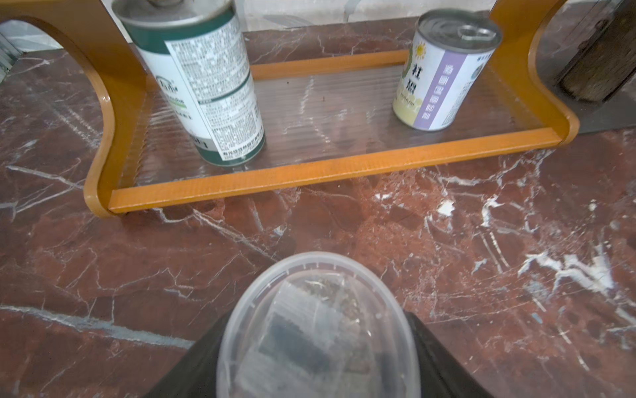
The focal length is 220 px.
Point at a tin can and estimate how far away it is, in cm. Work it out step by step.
Pixel: (458, 39)
Endpoints: (411, 49), (471, 86)
Size in pixels = sqrt((471 - 411)^2 + (86 - 49)^2) = 70 px
Real size ≈ 6.5 cm
Depth = focal length * real size / size in pixels = 220 * 6.5 / 70 = 20.4 cm
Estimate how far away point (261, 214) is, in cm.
22.5
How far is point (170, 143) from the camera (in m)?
0.265
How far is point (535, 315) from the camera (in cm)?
18.6
